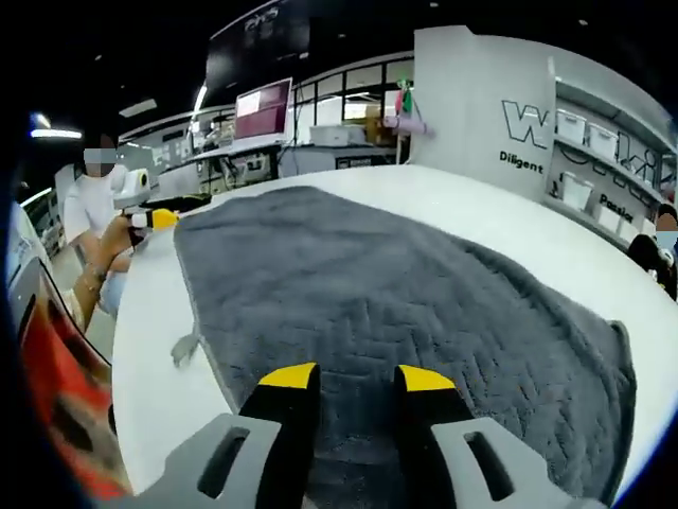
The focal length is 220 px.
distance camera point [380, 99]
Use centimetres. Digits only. 325.1
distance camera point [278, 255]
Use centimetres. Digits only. 25.5
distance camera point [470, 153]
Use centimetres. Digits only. 211.0
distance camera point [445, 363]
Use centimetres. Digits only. 13.5
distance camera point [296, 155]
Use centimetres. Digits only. 253.0
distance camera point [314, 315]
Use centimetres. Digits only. 17.6
